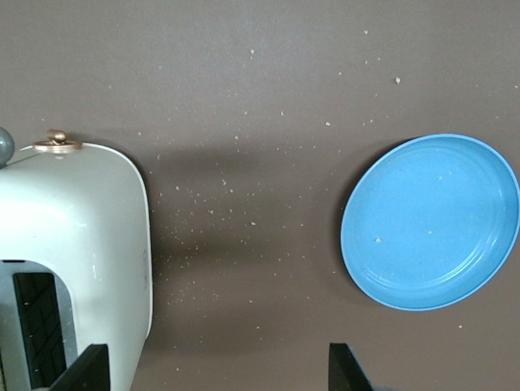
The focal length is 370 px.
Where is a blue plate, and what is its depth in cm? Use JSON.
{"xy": [434, 213], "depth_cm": 40.6}
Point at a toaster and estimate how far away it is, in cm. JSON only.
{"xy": [47, 221], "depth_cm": 21.7}
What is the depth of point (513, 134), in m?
0.394
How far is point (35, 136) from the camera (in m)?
0.354
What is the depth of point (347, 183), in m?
0.394
